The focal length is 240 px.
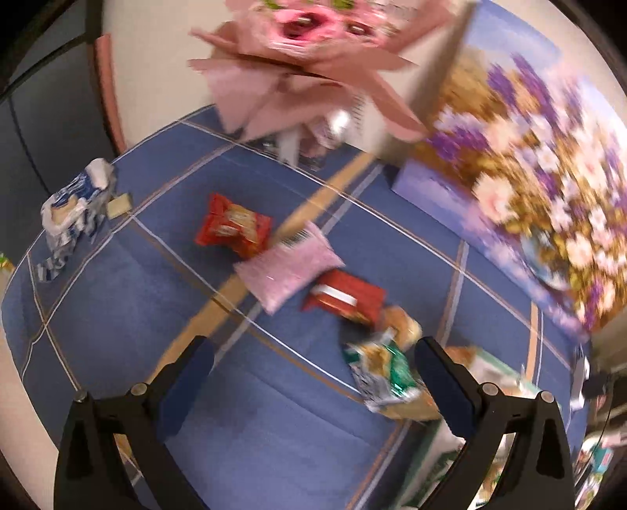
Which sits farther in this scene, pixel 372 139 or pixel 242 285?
pixel 372 139

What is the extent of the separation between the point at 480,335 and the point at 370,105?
413mm

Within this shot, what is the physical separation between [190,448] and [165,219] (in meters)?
0.274

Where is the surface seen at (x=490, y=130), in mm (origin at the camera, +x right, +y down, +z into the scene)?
(249, -194, 225)

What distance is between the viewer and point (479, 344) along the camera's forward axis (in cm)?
25.5

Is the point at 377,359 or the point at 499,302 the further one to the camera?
the point at 499,302

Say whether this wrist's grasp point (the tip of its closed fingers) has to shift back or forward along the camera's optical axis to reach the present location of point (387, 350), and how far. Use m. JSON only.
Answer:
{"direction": "forward", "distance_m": 0.052}

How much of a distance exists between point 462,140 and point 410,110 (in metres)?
0.105

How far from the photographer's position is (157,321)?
8.27 inches

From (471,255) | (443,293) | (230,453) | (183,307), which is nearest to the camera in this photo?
(230,453)

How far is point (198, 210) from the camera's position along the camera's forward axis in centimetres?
29.1

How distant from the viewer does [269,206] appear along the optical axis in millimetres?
312

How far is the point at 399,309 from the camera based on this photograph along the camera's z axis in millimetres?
226

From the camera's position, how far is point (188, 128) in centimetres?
39.9

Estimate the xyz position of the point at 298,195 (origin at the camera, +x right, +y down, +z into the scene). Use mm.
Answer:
(-20, -104, 330)

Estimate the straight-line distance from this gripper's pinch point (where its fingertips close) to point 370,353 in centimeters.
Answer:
8.7

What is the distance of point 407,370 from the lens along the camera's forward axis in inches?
7.05

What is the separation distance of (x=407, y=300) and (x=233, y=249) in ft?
0.687

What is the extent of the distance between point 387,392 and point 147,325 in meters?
0.242

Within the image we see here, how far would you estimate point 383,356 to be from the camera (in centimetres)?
18.2

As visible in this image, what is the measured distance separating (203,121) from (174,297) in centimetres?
41.1

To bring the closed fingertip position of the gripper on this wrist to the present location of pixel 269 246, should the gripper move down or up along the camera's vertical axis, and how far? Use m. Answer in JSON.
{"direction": "up", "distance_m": 0.062}

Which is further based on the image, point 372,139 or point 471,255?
point 372,139

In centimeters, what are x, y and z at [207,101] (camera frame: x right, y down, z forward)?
(-28.7, -45.9, 49.6)

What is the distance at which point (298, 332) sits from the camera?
234 mm

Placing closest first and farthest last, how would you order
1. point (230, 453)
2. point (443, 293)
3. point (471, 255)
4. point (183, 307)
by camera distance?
point (230, 453), point (183, 307), point (443, 293), point (471, 255)

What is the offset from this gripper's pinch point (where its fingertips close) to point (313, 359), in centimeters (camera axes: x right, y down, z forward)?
(0.1, 5.3, 9.2)
